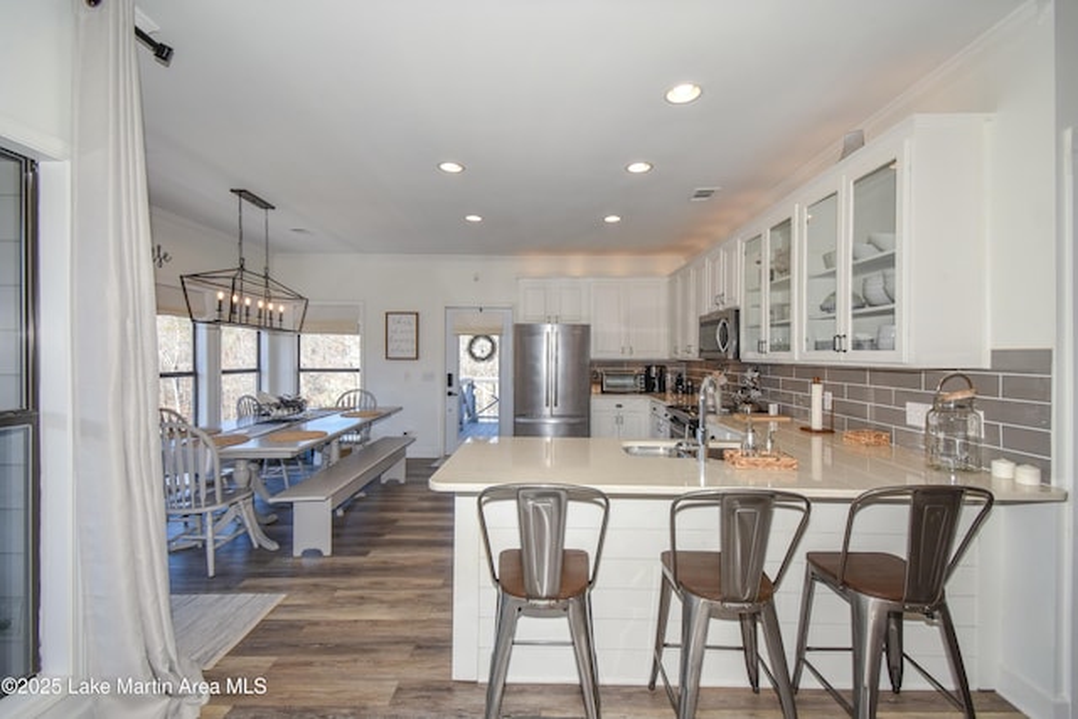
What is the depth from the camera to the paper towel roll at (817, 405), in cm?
291.2
